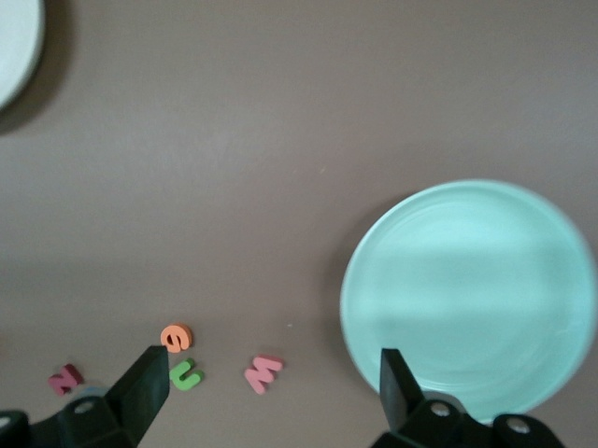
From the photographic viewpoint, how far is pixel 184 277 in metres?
0.325

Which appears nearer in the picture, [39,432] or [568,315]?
[39,432]

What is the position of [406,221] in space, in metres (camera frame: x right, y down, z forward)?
(0.086, -0.003, 0.294)

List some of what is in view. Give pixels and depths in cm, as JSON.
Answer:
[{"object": "green plate", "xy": [471, 289], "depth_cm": 30.2}]

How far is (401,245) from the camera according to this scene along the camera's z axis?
29.9cm

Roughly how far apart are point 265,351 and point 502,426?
253 mm

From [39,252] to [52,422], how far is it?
28.7cm

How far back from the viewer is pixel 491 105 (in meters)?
0.295

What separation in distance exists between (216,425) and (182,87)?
12.14 inches

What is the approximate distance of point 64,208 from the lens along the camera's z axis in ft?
1.077

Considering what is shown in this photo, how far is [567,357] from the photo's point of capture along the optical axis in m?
0.288

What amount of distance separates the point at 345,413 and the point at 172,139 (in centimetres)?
29.0

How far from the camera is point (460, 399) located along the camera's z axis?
306mm

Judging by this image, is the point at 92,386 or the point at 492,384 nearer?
the point at 492,384

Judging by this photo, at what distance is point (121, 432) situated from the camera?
90mm

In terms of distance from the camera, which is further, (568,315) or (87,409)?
(568,315)

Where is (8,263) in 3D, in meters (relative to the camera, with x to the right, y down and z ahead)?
(-0.275, 0.036, 0.336)

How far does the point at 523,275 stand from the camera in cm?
29.7
